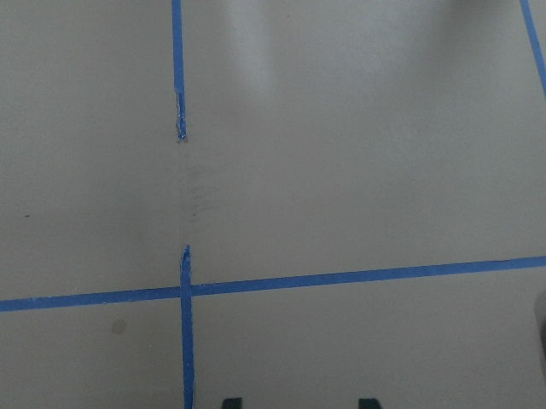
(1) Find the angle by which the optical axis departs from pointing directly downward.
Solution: 14°
